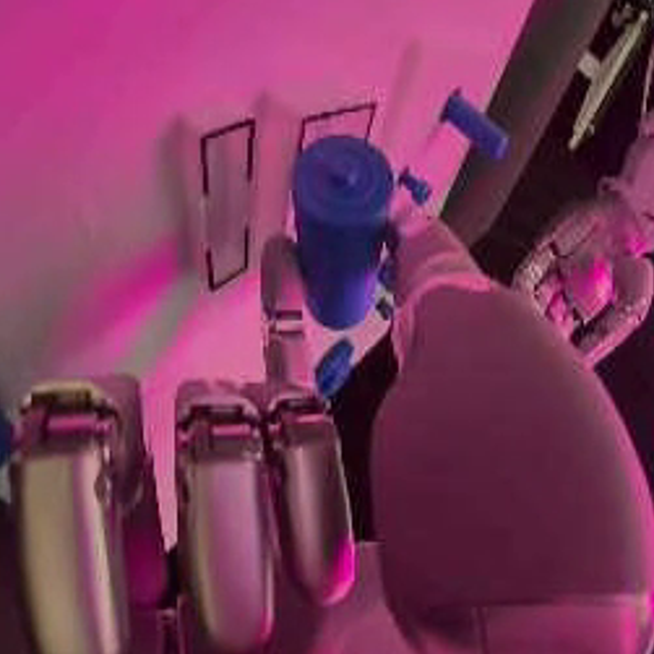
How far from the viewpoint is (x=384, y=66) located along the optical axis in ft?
0.474

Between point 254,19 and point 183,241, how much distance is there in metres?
0.066

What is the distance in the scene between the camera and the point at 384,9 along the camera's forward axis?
0.123 metres

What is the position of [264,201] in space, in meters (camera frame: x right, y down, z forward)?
(-0.023, -0.037, 0.125)

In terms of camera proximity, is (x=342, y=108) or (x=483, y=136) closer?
(x=342, y=108)

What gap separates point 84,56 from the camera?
64 mm

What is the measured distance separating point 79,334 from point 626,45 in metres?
1.593

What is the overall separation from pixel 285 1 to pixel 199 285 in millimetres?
93

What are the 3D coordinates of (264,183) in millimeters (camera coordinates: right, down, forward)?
(-22, -41, 120)

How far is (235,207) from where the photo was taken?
4.59 inches

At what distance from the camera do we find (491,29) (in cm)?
18.6

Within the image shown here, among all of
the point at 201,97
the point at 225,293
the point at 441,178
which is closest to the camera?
the point at 201,97

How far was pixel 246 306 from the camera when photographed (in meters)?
0.178

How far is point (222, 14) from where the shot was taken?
8.4 cm

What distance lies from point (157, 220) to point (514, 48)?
28.7cm

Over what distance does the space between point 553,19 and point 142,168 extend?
1.248 feet

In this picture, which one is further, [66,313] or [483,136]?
[483,136]

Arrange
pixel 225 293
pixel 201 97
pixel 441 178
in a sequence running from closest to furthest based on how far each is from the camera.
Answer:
pixel 201 97 → pixel 225 293 → pixel 441 178

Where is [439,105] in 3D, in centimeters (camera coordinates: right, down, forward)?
(6.9, -11.4, 19.9)

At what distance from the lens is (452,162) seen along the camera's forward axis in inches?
11.02

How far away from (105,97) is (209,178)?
0.036 metres

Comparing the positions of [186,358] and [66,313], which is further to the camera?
[186,358]

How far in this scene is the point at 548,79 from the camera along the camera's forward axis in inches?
14.30
